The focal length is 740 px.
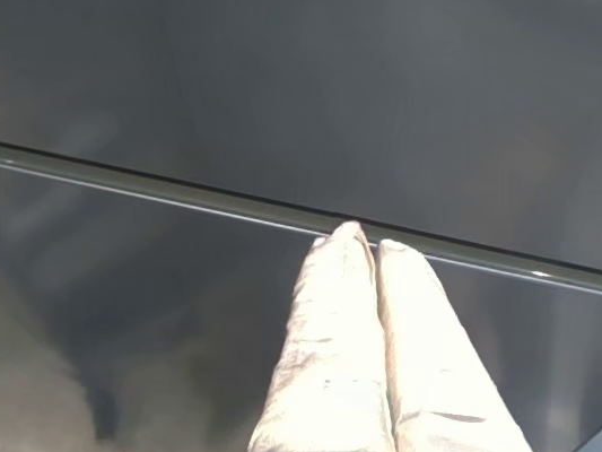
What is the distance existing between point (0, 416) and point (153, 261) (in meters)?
0.459

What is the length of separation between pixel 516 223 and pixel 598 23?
0.252ft

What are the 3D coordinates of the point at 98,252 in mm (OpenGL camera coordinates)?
(-84, -12, -306)

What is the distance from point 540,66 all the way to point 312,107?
0.062m

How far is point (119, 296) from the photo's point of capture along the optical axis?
0.342 metres

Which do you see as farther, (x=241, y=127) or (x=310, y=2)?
(x=241, y=127)

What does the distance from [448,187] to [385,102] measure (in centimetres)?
3.8

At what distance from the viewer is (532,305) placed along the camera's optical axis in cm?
26.3

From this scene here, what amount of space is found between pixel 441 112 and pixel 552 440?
238mm

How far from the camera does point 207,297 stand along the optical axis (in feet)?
1.043

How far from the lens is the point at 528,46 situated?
17.3cm

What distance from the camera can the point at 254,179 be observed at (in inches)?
9.45

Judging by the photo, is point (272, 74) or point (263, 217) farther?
point (263, 217)

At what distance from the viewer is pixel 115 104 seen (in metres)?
0.226

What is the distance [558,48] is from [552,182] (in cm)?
4.8

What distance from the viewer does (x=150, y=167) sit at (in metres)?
0.249

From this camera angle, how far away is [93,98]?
0.227 meters

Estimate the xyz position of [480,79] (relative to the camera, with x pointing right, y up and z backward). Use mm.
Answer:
(44, 35, -184)

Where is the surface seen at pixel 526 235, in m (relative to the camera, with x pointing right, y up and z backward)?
(0.071, -0.004, -0.231)

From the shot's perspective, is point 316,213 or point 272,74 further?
point 316,213

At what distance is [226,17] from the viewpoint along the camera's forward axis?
0.188m
